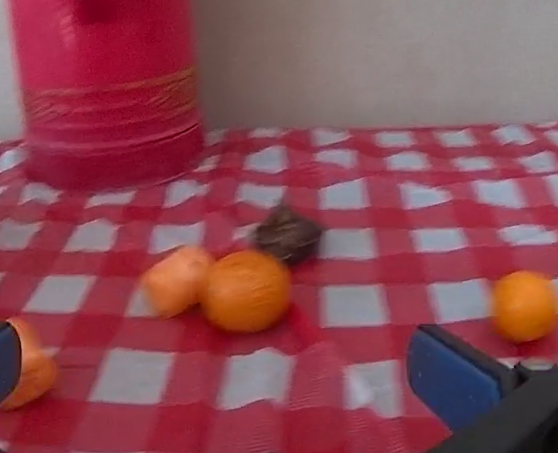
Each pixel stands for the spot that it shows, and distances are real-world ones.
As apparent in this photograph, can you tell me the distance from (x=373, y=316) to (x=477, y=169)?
0.202 meters

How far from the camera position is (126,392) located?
0.775 ft

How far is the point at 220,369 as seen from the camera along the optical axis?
0.250 metres

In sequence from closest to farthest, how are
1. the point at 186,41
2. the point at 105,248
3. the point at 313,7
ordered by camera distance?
the point at 105,248 → the point at 186,41 → the point at 313,7

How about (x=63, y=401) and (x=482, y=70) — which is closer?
(x=63, y=401)

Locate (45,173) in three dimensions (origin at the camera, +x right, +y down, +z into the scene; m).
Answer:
(-0.172, -0.039, 0.420)

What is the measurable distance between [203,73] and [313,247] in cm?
27.3

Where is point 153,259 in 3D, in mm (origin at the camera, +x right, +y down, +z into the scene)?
(-71, 19, 335)

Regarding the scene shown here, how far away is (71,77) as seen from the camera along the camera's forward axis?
385mm

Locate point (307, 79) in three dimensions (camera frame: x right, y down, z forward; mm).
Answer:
(27, -134, 539)

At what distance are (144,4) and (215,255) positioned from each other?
181 mm

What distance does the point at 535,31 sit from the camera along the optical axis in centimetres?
51.5

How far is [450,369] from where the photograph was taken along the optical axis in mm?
115

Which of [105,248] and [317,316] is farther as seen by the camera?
[105,248]

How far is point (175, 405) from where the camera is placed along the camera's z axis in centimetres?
23.0

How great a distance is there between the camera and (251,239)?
332mm

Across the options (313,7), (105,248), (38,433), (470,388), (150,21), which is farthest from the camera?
(313,7)

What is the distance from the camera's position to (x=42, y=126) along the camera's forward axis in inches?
16.00

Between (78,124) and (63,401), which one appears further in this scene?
(78,124)

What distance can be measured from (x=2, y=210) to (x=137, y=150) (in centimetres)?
10.5

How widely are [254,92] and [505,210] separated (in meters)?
0.267

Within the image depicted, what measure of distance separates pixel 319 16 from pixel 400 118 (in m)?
0.123

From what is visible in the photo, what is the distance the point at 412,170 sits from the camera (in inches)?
17.21
